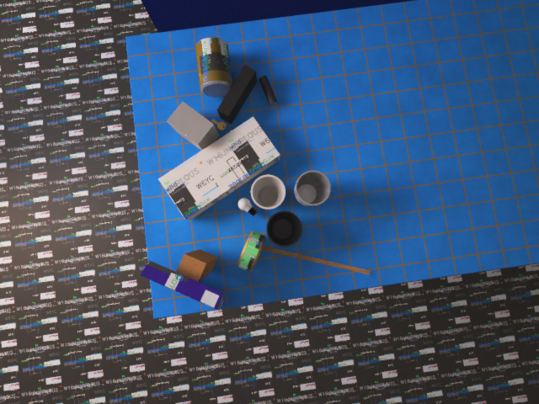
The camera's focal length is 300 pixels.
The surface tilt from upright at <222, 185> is 90°.
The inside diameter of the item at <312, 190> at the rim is 6.6 centimetres.
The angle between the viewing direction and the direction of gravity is 5°.
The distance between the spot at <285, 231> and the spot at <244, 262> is 13.1 centimetres.
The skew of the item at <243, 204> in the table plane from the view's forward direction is 52°.
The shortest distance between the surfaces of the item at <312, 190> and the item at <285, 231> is 2.8 centimetres.
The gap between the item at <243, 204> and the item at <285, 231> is 4.1 centimetres.
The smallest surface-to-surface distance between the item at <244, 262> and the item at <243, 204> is 3.6 centimetres.
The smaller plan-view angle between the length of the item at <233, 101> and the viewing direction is 26°.
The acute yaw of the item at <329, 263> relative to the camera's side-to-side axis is 13°.
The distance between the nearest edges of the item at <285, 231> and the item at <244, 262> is 1.0 centimetres.
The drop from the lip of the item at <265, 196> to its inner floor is 7.8 centimetres.
